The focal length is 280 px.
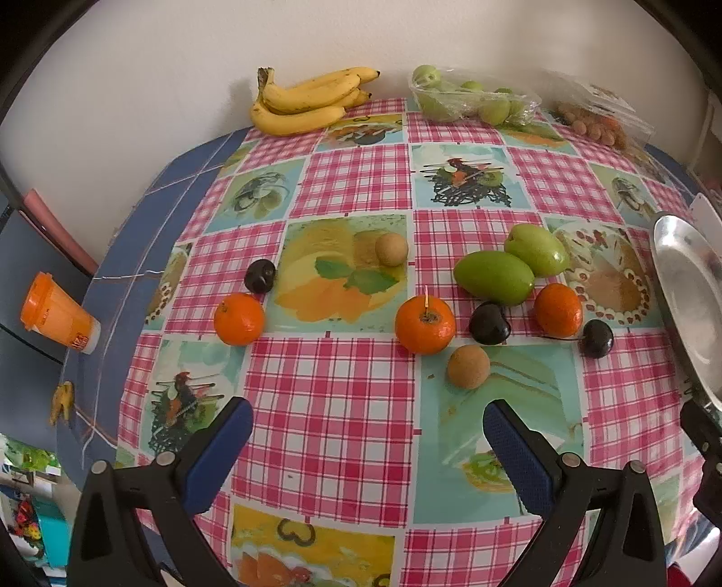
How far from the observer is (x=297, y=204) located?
0.269 m

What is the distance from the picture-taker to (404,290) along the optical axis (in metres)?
0.201

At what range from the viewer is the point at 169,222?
324mm

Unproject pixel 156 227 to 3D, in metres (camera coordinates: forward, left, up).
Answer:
(0.331, 0.332, 0.143)

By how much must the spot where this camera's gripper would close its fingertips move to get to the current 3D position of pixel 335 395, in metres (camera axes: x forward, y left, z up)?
(0.044, 0.019, -0.015)

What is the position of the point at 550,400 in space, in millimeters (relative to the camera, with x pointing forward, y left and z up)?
(146, -120, -54)

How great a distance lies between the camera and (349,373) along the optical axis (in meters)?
0.180

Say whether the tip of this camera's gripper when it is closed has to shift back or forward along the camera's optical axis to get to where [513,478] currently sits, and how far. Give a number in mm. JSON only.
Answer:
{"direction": "back", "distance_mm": 57}

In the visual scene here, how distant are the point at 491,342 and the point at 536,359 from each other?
39mm

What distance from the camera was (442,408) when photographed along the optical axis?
15.9cm

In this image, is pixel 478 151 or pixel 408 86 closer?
pixel 478 151

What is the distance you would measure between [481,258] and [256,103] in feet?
1.481

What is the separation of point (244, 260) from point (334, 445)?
7.44 inches

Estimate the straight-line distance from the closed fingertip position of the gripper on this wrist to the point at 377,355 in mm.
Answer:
53

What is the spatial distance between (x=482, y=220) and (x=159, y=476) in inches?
10.43

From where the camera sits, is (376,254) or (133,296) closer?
(376,254)

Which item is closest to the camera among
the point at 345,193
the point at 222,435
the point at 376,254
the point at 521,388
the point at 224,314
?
the point at 222,435

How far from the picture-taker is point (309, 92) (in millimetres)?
311

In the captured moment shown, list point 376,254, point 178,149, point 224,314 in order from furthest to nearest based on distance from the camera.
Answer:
point 178,149, point 376,254, point 224,314

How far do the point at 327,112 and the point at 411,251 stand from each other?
0.965 feet

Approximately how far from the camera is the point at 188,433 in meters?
0.176

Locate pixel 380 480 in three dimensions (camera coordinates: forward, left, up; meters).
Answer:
(0.145, -0.009, -0.097)

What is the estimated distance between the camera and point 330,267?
0.222 meters

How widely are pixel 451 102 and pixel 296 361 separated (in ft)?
1.160

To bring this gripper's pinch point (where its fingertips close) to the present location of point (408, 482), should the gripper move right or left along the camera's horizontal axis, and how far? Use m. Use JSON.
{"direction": "right", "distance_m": 0.025}

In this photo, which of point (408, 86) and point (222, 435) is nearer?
point (222, 435)

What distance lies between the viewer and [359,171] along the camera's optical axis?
0.276 m
